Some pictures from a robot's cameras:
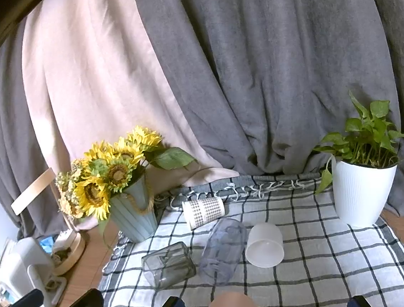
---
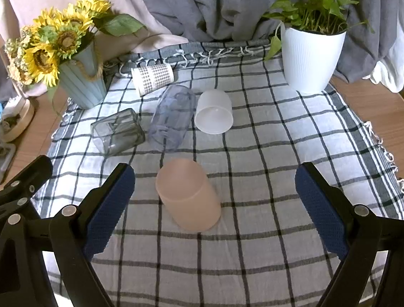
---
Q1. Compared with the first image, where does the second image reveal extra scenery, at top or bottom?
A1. bottom

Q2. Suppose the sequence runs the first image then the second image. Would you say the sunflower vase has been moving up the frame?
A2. yes

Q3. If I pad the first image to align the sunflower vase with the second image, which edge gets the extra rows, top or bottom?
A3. bottom

